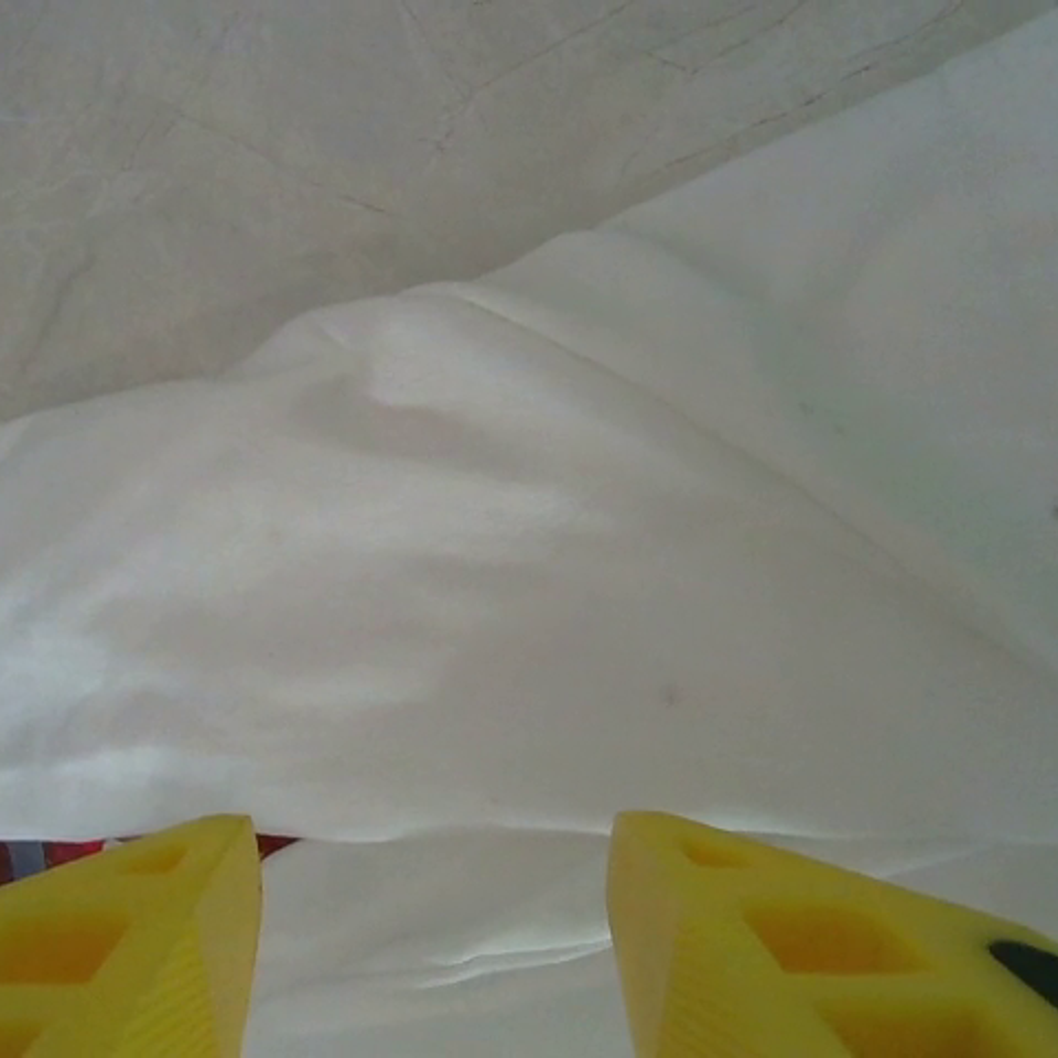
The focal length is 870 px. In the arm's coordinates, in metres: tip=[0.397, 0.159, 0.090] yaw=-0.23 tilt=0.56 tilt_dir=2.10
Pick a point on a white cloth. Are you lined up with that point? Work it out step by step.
White cloth: at (384, 574)
Spot straight below the gripper: (589, 692)
Offset right in the picture: about -0.042 m
Offset up in the picture: about 0.022 m
Picture right, in the arm's axes = (cos(yaw), sin(yaw)) = (cos(-0.23), sin(-0.23)) = (0.974, -0.228)
Picture up, in the arm's axes = (-sin(yaw), cos(yaw)) = (0.228, 0.974)
Move = offset right * picture right + offset up * picture up = -0.042 * (0.974, -0.228) + 0.022 * (0.228, 0.974) = (-0.036, 0.031) m
New position = tip + move = (0.397, 0.159) + (-0.036, 0.031) = (0.361, 0.190) m
Length of the move = sqrt((-0.036)^2 + 0.031^2) = 0.048 m
Lined up (within 0.02 m)? 0.048 >= 0.02, so no
